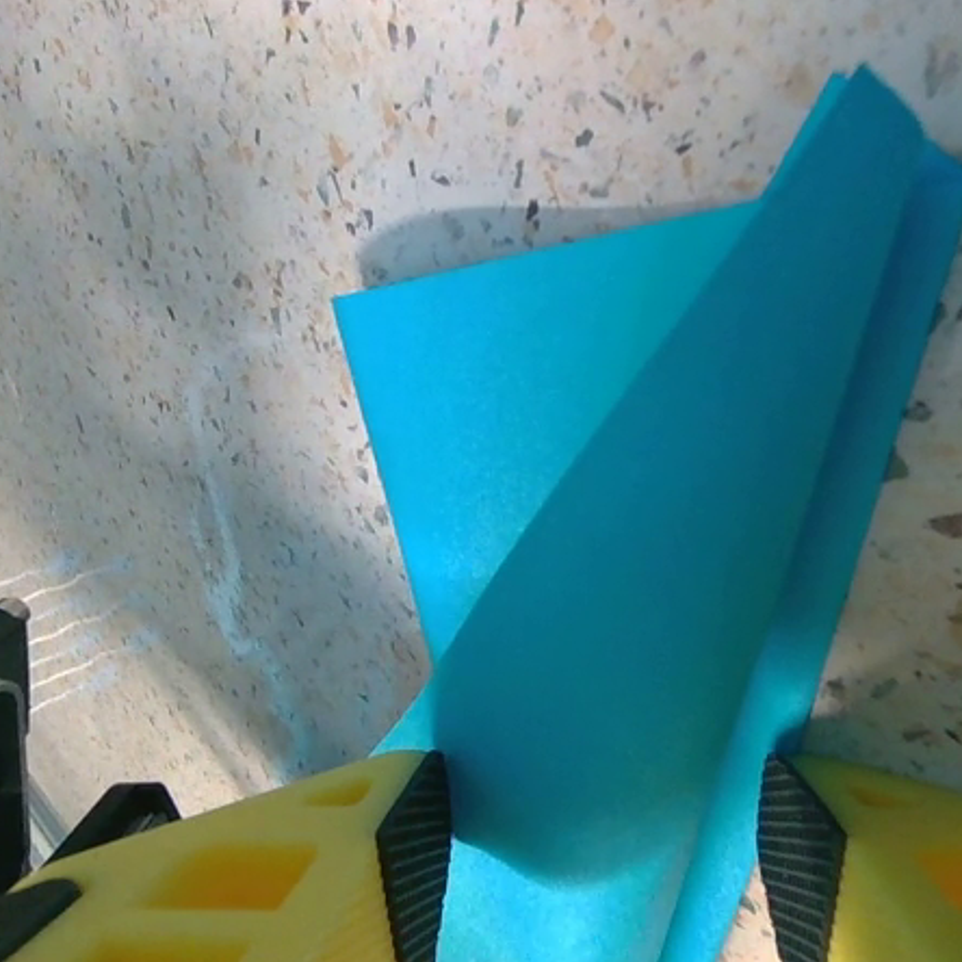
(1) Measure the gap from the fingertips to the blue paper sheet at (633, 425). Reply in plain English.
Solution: Straight-line range from the fingertips to the blue paper sheet at (633, 425): 1.8 inches.
